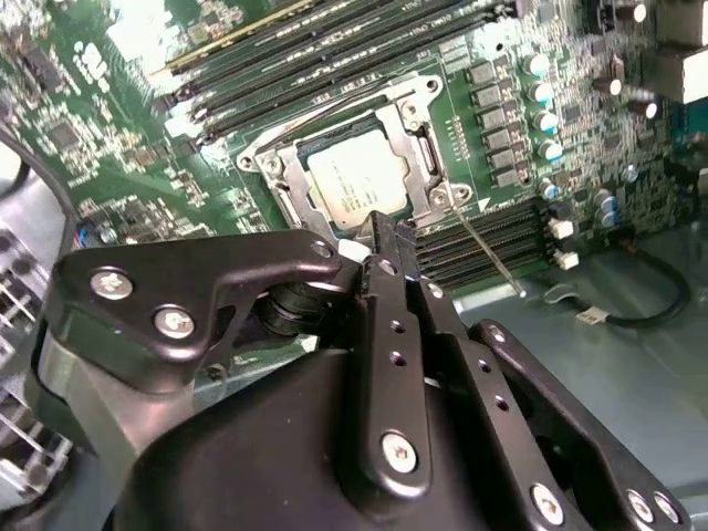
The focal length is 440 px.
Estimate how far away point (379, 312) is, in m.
0.097
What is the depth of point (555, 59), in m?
0.192
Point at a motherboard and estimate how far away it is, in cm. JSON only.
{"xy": [188, 118], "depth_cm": 20.0}
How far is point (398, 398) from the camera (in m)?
0.074
